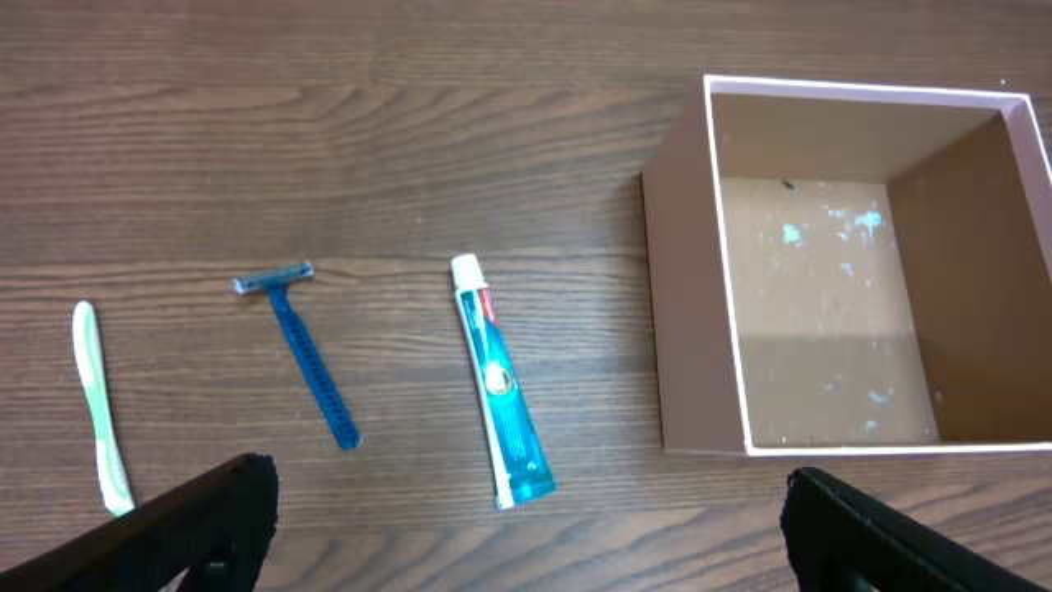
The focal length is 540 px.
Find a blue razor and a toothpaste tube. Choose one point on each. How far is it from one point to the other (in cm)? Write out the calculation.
Blue razor: at (272, 280), depth: about 30.3 cm
Toothpaste tube: at (523, 477), depth: about 29.6 cm
Gap across the image: about 18.0 cm
Depth gap = 30.3 - 29.6 = 0.7 cm
Straight-line distance = sqrt(gap across the image^2 + depth gap^2) = sqrt(18.0^2 + 0.7^2) = 18.0 cm
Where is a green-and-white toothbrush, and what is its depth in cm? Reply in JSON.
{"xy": [86, 314], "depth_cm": 29.6}
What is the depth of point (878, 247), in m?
0.37
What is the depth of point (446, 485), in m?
0.30
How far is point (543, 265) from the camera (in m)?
0.34
